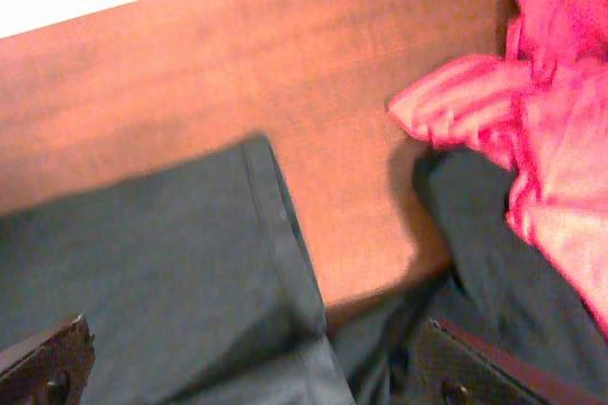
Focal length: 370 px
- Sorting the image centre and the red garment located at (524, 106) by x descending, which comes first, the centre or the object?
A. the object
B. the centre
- A. the object
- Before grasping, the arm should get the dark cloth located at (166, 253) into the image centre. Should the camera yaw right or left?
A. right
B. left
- B. left
